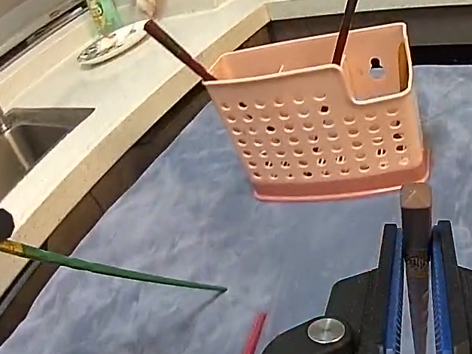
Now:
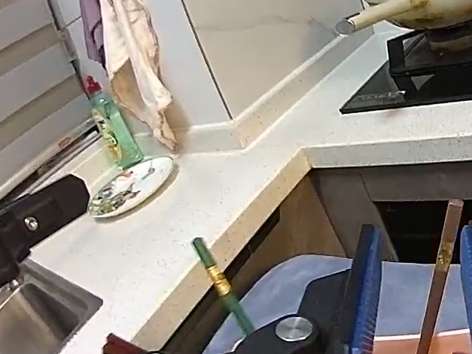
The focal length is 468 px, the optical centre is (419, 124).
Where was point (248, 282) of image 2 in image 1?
hidden
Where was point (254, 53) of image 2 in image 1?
out of view
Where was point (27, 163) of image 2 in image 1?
[20, 30]
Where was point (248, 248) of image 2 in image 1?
hidden
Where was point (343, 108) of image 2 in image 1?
out of view
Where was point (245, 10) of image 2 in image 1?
out of view
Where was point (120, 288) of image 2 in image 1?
[110, 98]
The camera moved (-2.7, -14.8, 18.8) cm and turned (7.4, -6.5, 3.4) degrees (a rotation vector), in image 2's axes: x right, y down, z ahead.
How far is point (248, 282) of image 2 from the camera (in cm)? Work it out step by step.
Match in image 1: hidden, so can't triangulate
Depth by eye ~ 60.1 cm
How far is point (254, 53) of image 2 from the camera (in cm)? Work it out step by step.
Match in image 1: out of view, so can't triangulate
Depth by eye ~ 85.4 cm
